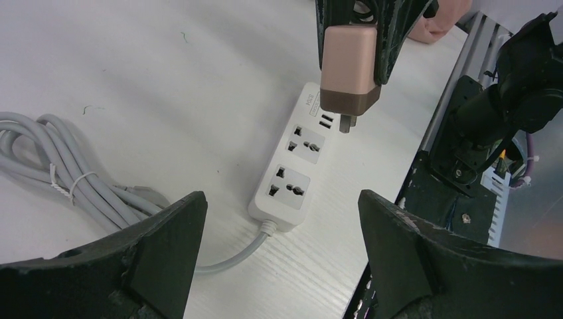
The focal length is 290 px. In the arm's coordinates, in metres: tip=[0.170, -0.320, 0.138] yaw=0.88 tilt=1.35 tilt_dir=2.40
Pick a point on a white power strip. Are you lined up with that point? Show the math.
White power strip: pixel (288, 185)
Spot straight below the gripper: (248, 241)
Error right in the image ≈ 0.031 m
Error up in the image ≈ 0.046 m
Image right, in the arm's axes = (cos(yaw), sin(yaw)) = (cos(0.88), sin(0.88)) = (0.637, 0.771)
Image up, in the arm's axes = (-sin(yaw), cos(yaw)) = (-0.771, 0.637)
Move = error right × image right + error up × image up = 0.031 × (0.637, 0.771) + 0.046 × (-0.771, 0.637) = (-0.016, 0.053) m
Goal = tip + move = (0.170, -0.320) + (-0.016, 0.053) = (0.154, -0.267) m
Distance to move = √((-0.016)² + 0.053²) = 0.055 m
Lined up (within 0.02 m)? 0.055 ≥ 0.02, so no
